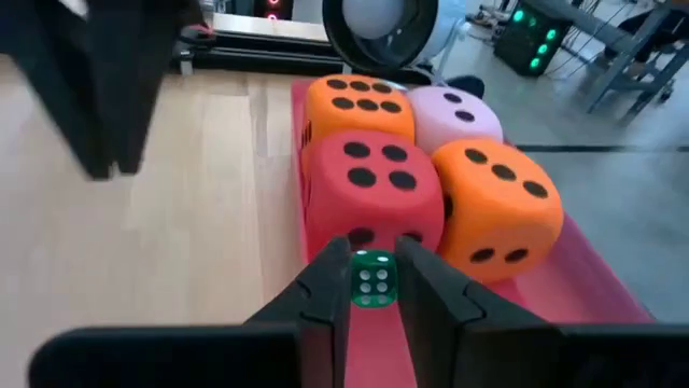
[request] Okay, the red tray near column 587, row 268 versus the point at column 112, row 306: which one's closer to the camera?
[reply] point at column 112, row 306
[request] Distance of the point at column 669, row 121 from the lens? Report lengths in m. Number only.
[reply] 2.903
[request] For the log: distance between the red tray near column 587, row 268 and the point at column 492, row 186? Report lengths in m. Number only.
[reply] 0.102
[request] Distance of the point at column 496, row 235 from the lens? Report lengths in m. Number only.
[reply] 0.211
